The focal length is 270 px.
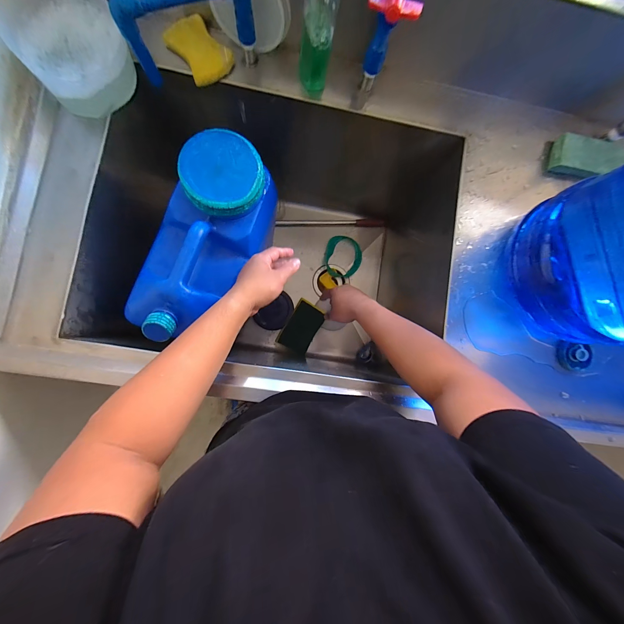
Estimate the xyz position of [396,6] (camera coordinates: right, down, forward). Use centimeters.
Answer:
(10.1, -36.7, 32.5)

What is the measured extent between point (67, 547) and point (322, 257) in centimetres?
78.2

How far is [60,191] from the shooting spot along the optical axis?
1.354 feet

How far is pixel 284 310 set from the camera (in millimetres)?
795

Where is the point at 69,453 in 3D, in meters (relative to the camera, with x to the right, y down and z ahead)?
(-0.208, 0.121, 0.232)

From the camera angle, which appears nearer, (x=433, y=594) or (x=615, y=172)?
(x=433, y=594)

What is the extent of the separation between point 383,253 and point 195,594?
0.840 metres

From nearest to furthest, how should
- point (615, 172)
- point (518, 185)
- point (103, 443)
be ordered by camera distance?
point (103, 443) → point (615, 172) → point (518, 185)

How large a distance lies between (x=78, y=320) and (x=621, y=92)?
3.228 feet

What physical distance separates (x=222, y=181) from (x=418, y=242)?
590mm

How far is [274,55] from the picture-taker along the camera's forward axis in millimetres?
473

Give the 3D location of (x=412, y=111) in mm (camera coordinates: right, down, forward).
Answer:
(188, -376, 508)

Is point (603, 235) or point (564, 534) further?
point (603, 235)

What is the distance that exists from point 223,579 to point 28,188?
56.0 centimetres

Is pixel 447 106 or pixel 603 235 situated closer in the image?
pixel 603 235

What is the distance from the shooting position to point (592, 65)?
44.4cm

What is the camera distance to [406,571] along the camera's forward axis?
14.7cm

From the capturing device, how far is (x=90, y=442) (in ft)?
0.776

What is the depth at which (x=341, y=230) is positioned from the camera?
2.803ft

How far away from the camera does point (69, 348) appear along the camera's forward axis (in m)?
0.395

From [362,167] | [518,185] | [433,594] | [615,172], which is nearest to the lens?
[433,594]

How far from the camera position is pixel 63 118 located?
428mm

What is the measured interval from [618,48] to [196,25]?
2.147 feet
